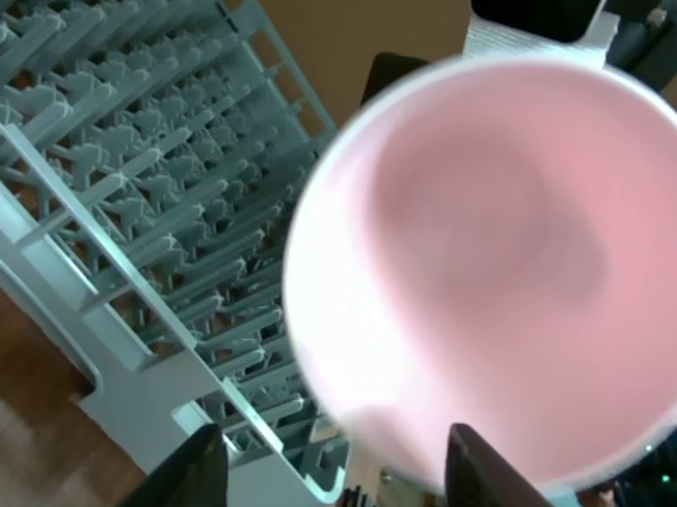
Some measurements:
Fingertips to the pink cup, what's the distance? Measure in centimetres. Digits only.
7.6

